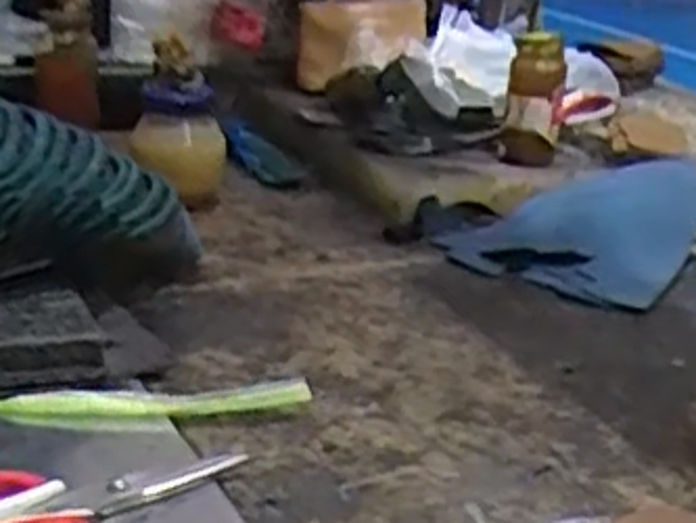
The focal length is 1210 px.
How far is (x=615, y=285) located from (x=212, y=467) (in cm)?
46.7

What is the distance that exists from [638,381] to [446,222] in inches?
11.96

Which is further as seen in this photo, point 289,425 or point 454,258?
point 454,258

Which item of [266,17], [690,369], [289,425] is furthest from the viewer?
[266,17]

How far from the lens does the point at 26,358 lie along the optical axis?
793 millimetres

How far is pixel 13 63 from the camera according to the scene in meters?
1.332

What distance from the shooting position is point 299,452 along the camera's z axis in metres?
0.771

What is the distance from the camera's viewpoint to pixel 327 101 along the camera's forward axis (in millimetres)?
1413

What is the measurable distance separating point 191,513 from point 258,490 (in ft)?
0.181

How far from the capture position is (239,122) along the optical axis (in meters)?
1.345

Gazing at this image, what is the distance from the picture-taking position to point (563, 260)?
1.091 meters

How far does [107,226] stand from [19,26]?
49.5 centimetres

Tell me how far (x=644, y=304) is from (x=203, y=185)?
0.420 metres

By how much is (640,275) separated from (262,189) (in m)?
0.363

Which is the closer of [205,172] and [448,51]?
[205,172]

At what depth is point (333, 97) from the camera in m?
1.400

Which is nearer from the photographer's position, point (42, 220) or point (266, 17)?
point (42, 220)

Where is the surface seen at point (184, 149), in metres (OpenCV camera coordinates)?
(-0.147, -0.100, 1.107)

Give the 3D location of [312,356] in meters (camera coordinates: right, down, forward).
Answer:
(-0.026, 0.071, 0.904)

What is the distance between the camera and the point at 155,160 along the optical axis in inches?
43.40

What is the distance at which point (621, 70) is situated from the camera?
60.55 inches

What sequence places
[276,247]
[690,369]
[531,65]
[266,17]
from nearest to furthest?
[690,369], [276,247], [531,65], [266,17]

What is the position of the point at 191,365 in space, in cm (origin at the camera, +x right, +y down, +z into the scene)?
(-11.1, 7.4, 86.2)
